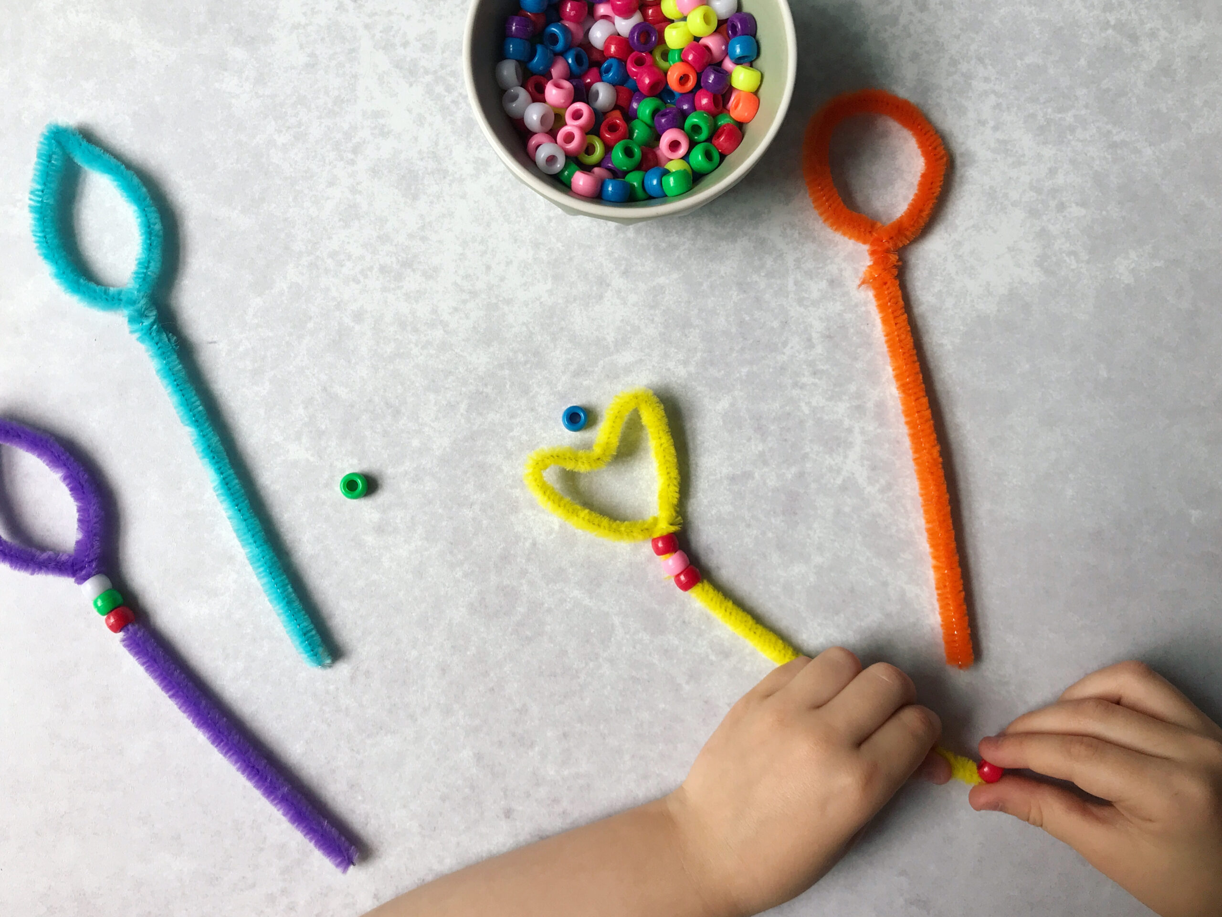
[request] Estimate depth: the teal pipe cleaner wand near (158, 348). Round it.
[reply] The camera is 35 cm from the teal pipe cleaner wand near (158, 348).
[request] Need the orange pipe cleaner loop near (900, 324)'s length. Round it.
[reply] around 18 cm
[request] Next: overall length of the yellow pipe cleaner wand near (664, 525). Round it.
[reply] It's about 17 cm long.
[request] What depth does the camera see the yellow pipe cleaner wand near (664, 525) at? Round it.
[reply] That's 35 cm.
